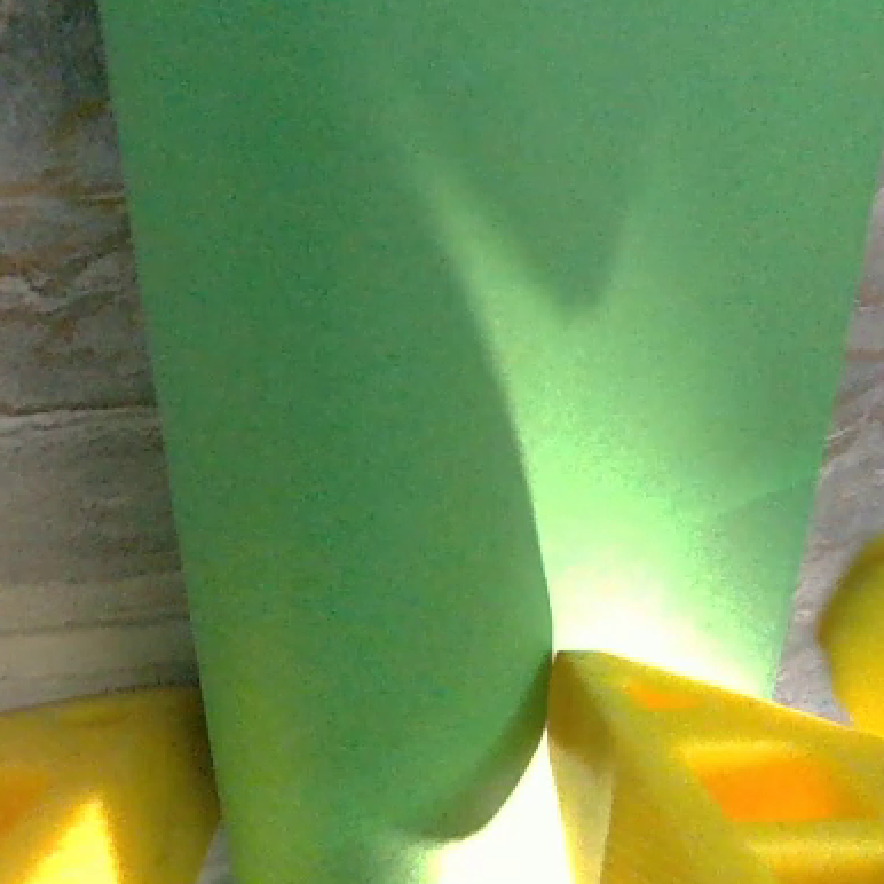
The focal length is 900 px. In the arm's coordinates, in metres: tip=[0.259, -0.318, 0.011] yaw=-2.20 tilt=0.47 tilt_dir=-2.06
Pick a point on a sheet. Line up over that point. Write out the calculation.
Sheet: at (383, 390)
Where the gripper would land: (360, 703)
Error right in the image ≈ 0.000 m
Error up in the image ≈ 0.038 m
Image right, in the arm's axes = (cos(yaw), sin(yaw)) = (cos(-2.20), sin(-2.20)) = (-0.589, -0.808)
Image up, in the arm's axes = (-sin(yaw), cos(yaw)) = (0.808, -0.589)
Move = error right × image right + error up × image up = 0.000 × (-0.589, -0.808) + 0.038 × (0.808, -0.589) = (0.031, -0.022) m
Target = tip + move = (0.259, -0.318) + (0.031, -0.022) = (0.290, -0.340) m
Distance to move = √(0.031² + (-0.022)²) = 0.038 m
Lined up before the move (within 0.02 m)? 0.038 ≥ 0.02, so no
